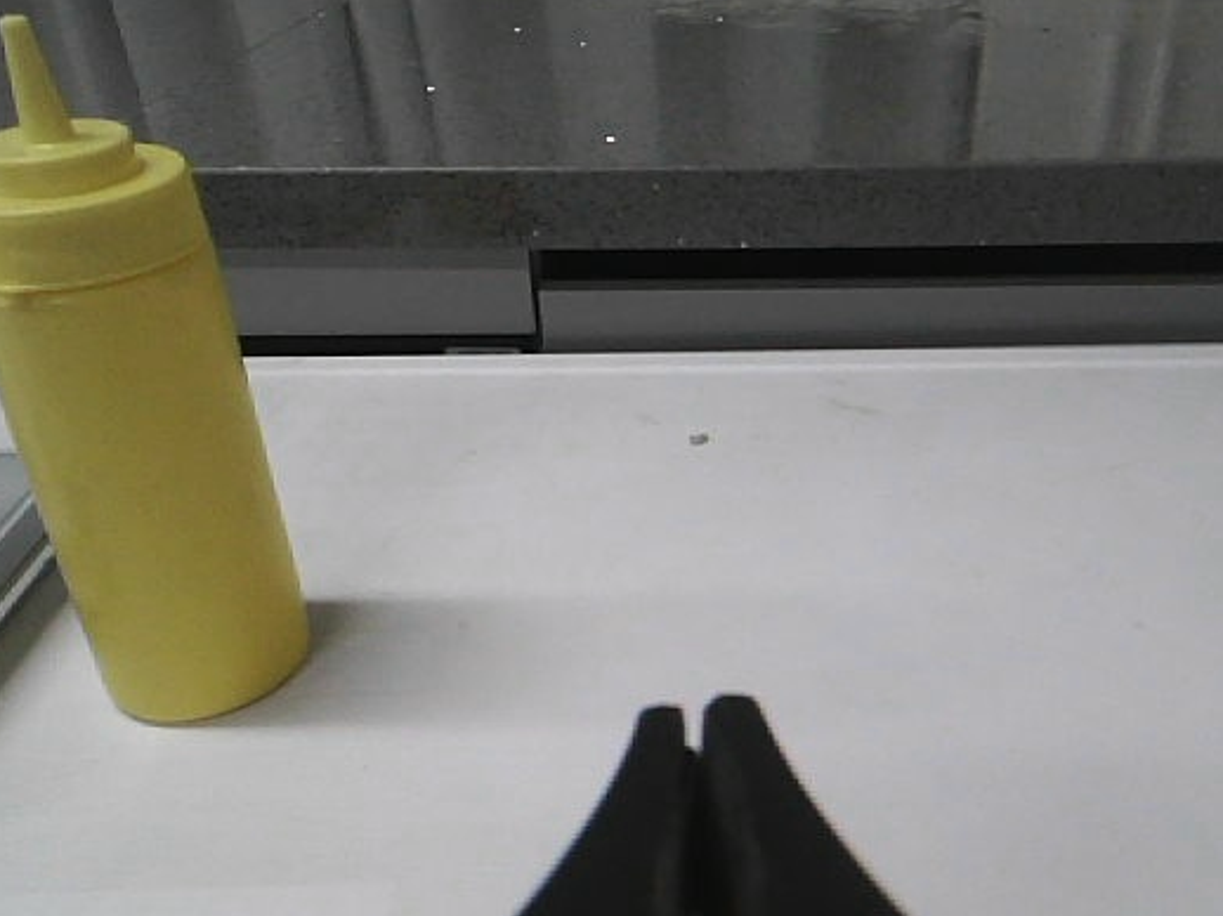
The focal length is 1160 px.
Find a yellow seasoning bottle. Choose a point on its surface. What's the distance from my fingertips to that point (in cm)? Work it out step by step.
Where the fingertips would meet: pixel (725, 791), depth ≈ 11.7 cm
Yellow seasoning bottle: pixel (81, 253), depth ≈ 28.8 cm
Ahead = object depth - fingertip depth = 28.8 - 11.7 = 17.1 cm
Right of the fingertips ≈ -15.4 cm
Down from the fingertips ≈ -8.6 cm
Total distance = √(ahead² + right² + down²) = √(17.1² + (-15.4)² + (-8.6)²) = 24.6 cm
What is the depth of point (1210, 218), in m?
0.542
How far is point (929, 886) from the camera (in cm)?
30.2
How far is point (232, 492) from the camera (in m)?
0.343
